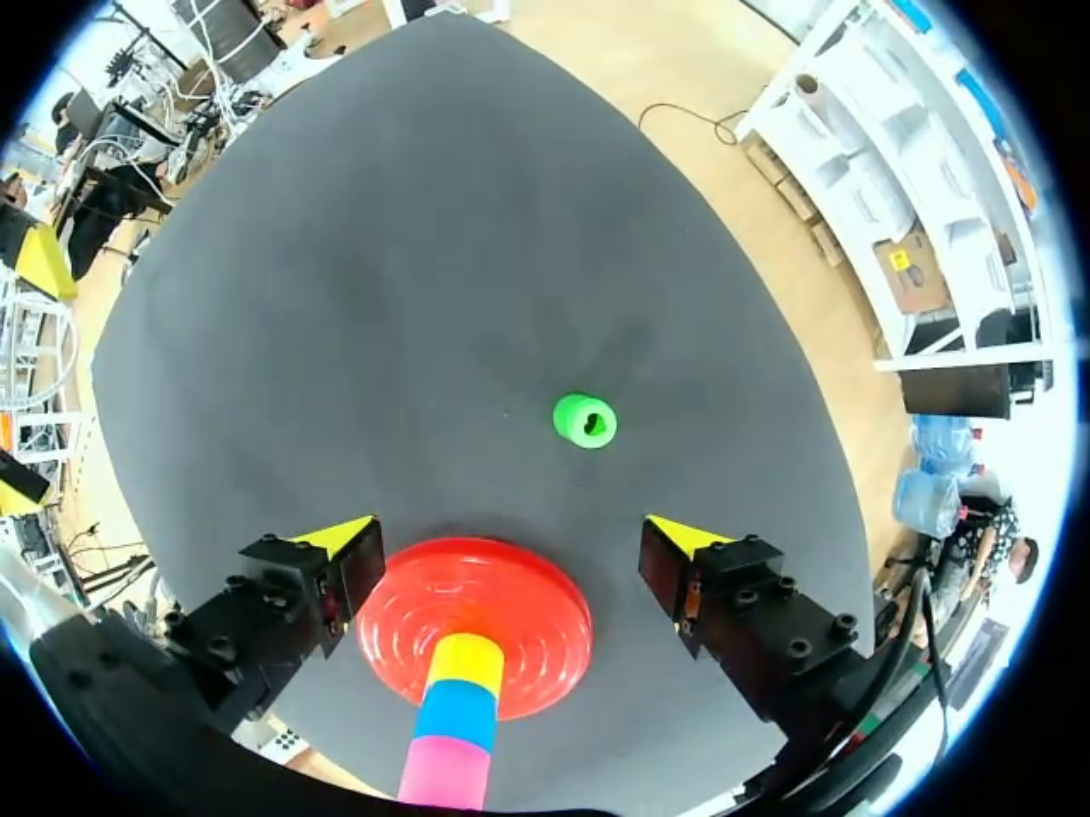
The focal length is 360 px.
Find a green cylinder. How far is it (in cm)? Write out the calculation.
Position in the image: (585, 417)
Opposite edges: (576, 443), (594, 397)
Size in the image = √((594 - 576)² + (443 - 397)²) = 49 px
Actual size ≈ 2.3 cm
Depth = focal length × actual size / size in the image = 360 × 2.3 / 49 = 16.9 cm
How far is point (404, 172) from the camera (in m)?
0.215
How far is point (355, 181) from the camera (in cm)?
21.4
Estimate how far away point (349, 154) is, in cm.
21.3
